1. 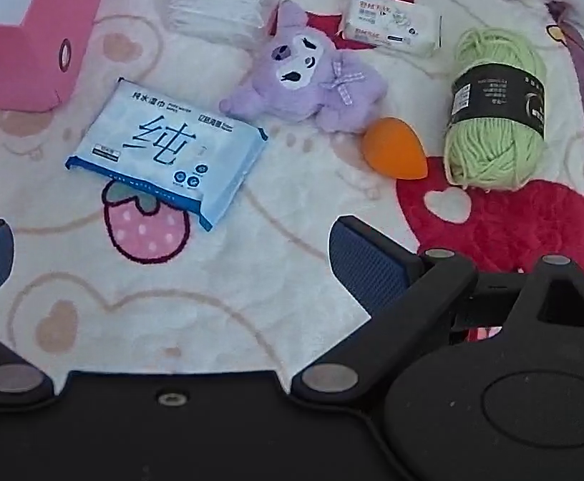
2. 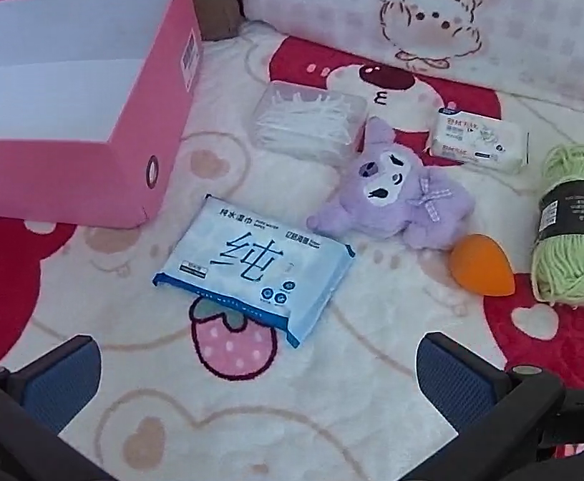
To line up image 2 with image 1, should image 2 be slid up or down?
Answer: up
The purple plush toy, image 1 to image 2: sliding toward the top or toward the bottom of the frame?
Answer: toward the bottom
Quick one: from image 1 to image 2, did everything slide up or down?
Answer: down
